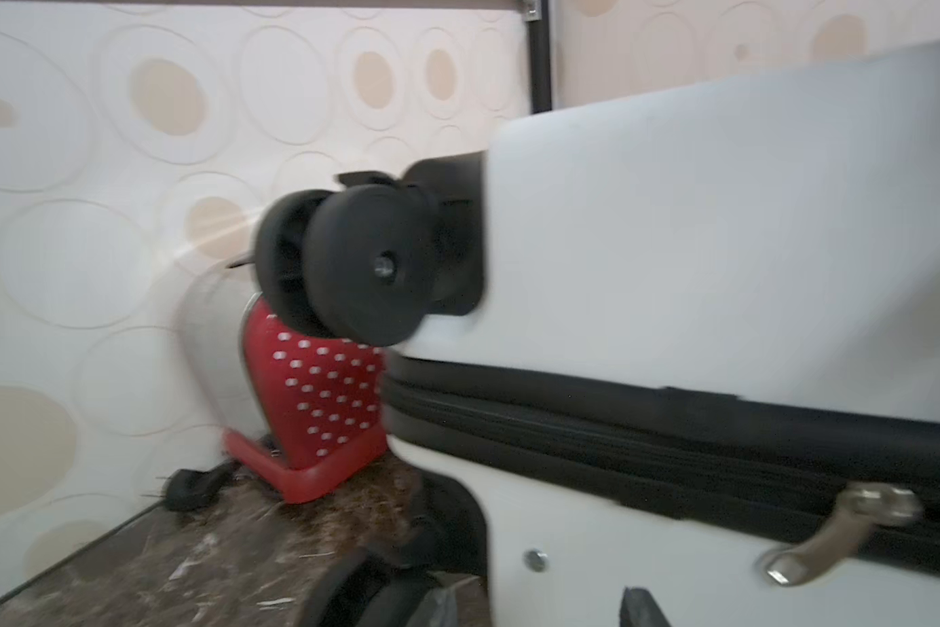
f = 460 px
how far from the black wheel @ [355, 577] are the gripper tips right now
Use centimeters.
14.2
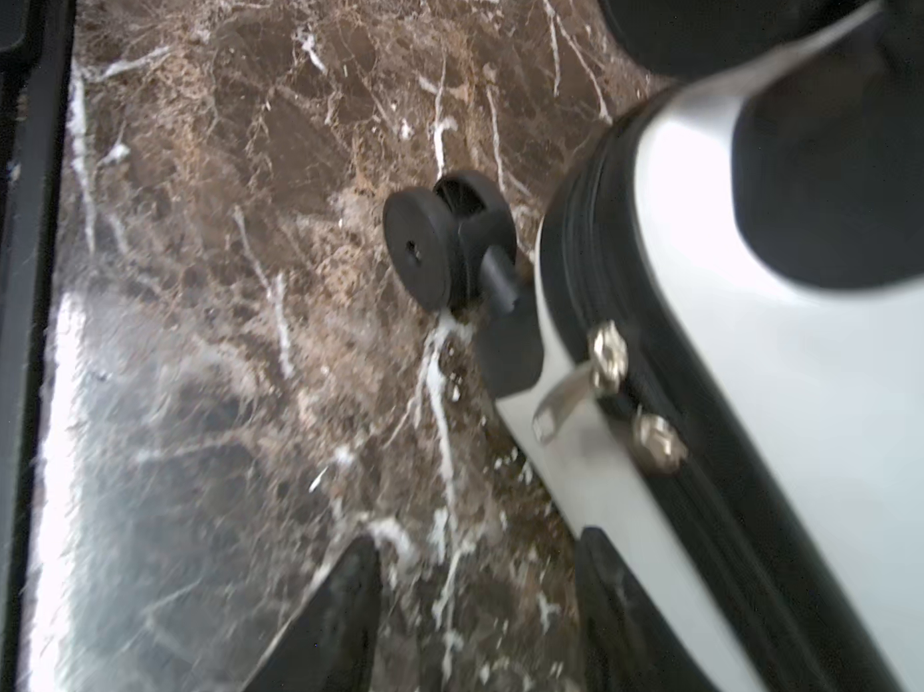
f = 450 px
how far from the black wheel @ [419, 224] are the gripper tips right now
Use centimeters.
14.1
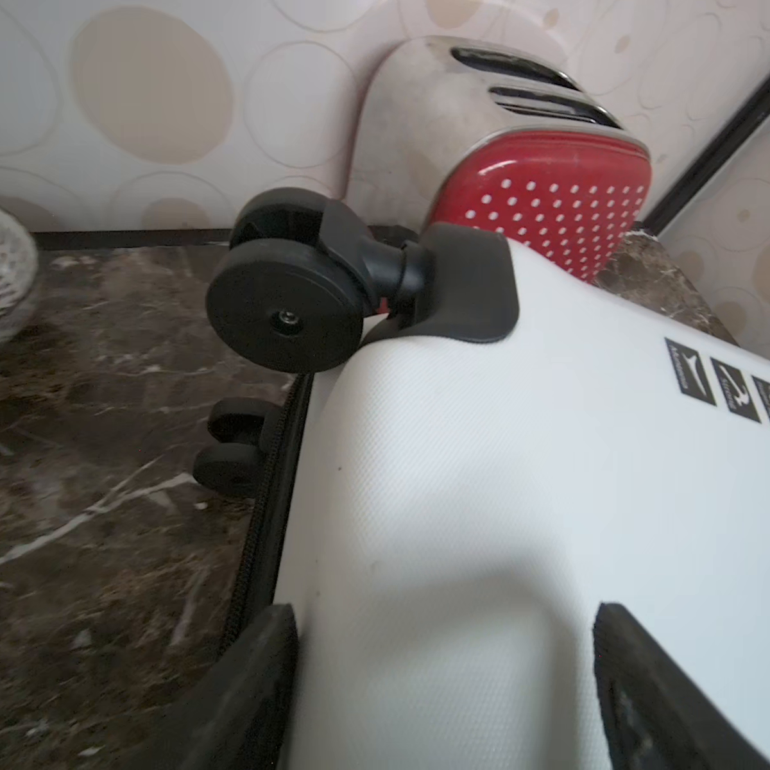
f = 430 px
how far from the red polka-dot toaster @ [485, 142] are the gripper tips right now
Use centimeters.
29.1
